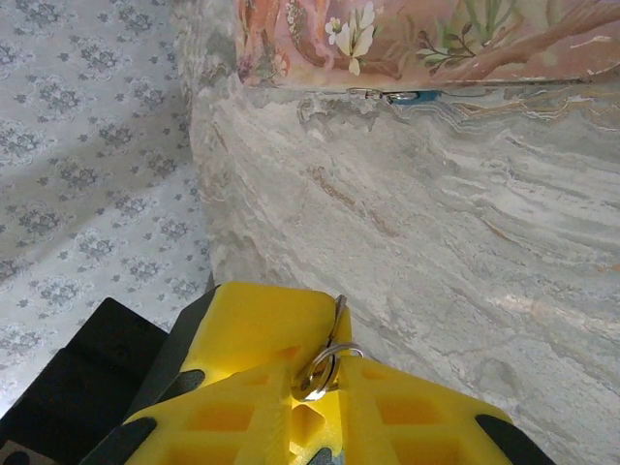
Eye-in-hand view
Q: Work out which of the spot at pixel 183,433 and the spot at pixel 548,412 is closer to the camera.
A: The spot at pixel 183,433
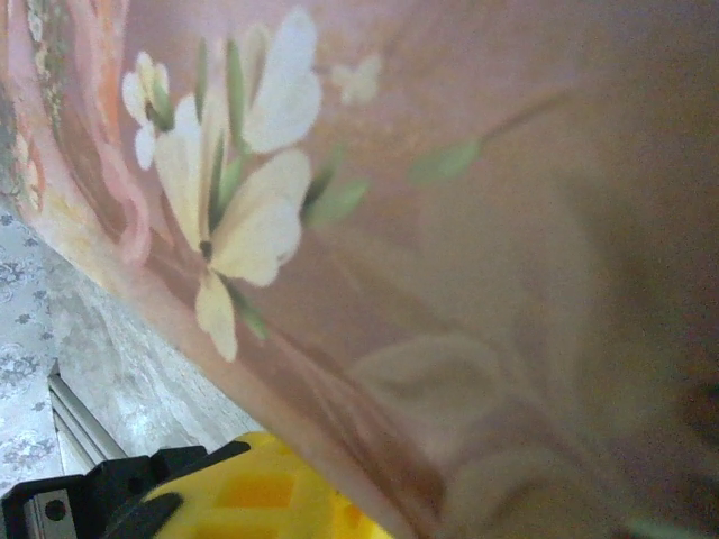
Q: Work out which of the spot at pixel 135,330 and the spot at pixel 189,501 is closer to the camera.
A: The spot at pixel 189,501
